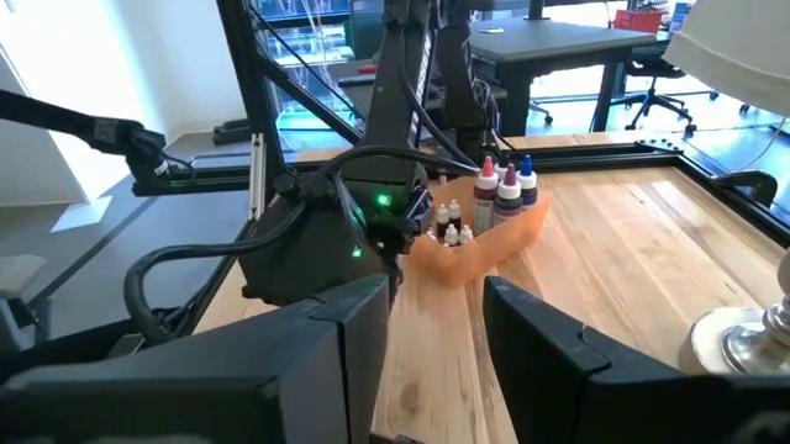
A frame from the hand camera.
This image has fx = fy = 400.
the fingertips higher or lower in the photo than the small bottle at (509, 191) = lower
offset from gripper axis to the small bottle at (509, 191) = right: 12 centimeters, then down: 8 centimeters
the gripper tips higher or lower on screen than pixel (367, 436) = higher
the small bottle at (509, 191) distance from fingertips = 40 centimeters
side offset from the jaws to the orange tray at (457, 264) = right: 5 centimeters
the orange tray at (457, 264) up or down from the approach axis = down
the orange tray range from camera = 47 centimeters
